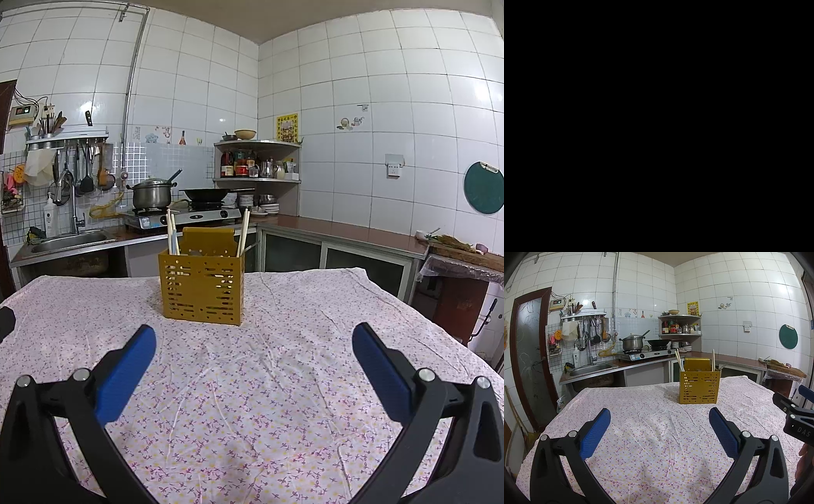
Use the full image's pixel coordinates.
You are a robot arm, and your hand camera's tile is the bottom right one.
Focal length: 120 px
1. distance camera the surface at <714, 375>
Roughly 0.41 metres from the viewpoint.
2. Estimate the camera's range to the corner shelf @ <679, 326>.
The camera is 2.08 metres from the corner shelf @ <679, 326>.
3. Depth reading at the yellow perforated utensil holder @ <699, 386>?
The camera is 0.43 metres from the yellow perforated utensil holder @ <699, 386>.
